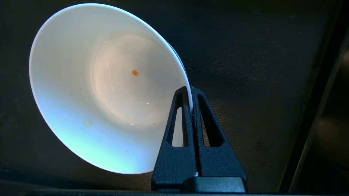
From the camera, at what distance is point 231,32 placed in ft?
0.509

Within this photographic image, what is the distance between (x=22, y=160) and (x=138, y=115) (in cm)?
18.2

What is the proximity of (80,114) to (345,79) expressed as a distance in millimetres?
239

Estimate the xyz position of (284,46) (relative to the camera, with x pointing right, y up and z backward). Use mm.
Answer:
(98, 46, -152)

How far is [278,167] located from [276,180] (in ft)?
0.055

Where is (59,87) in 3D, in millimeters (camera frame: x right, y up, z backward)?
(-96, 9, -147)

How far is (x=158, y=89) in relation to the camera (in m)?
0.164

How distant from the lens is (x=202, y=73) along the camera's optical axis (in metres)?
0.169

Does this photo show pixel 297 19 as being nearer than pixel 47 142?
Yes

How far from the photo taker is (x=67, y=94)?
15.3 cm

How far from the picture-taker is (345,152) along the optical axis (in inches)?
6.64

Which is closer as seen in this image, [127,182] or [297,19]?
[297,19]

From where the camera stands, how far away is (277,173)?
185 millimetres

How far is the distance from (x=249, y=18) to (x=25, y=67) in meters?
0.234

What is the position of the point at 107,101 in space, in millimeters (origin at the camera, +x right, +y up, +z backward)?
(-66, -3, -175)

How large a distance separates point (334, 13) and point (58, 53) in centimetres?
22.4

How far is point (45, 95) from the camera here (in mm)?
139

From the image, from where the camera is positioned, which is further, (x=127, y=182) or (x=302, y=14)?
(x=127, y=182)

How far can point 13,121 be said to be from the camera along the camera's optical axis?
21.1cm

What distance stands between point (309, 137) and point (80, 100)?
0.222 meters

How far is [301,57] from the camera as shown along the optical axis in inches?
6.02
